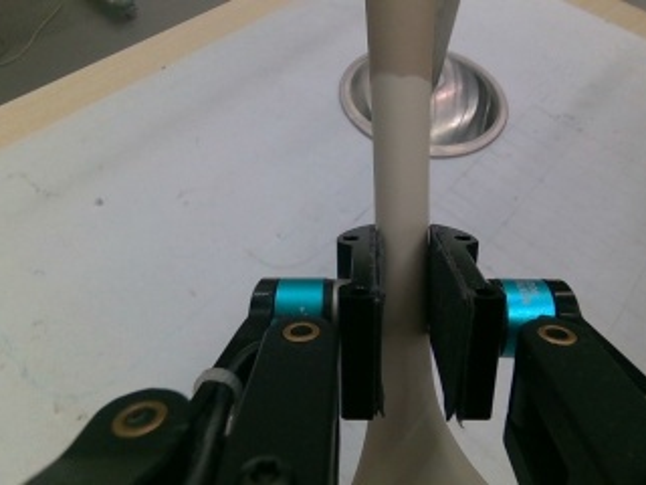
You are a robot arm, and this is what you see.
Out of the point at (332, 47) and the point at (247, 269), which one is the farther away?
the point at (332, 47)
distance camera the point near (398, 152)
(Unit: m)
0.097 m
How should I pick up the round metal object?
Grip it by the rim.
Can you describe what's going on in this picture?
A black gripper with shiny blue parts holds a pale, long-handled object upright above a whitish surface, with a round metal bowl-like object behind it.
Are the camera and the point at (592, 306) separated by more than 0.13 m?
yes
